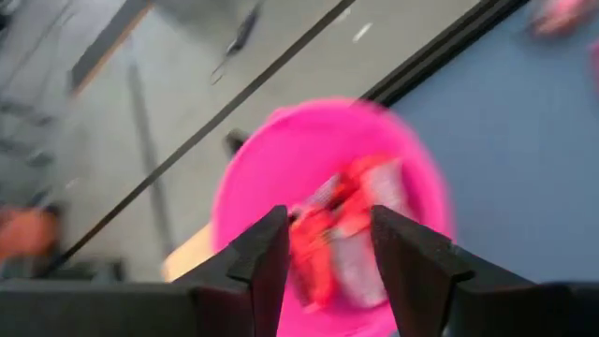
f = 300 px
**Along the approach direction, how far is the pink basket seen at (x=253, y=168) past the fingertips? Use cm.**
The pink basket seen at (x=253, y=168): 11.6 cm.

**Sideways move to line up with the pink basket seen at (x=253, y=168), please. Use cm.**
Just about 4.7 cm left.

